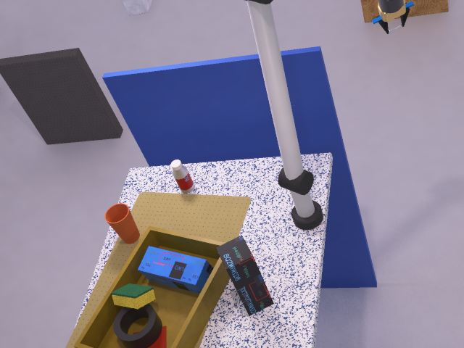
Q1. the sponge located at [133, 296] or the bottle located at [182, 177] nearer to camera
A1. The sponge.

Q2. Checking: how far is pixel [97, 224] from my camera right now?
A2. 3.37 m.

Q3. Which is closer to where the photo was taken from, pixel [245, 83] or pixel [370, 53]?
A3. Pixel [245, 83].

